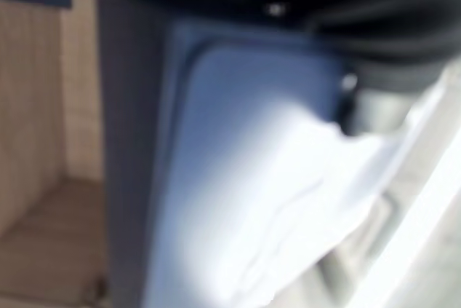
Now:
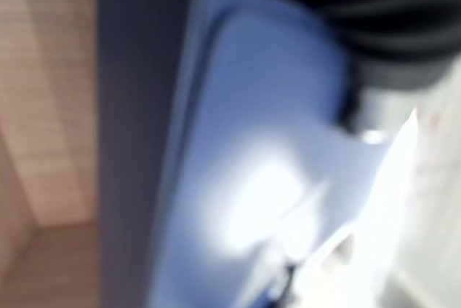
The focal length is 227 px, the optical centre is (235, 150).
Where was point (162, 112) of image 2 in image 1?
on the gripper
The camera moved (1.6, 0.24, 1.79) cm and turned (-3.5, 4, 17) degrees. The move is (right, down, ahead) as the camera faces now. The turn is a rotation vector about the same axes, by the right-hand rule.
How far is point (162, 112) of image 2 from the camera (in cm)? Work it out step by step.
Same point in image 1: it moves with the camera, so can't triangulate
Depth ~ 6.2 cm
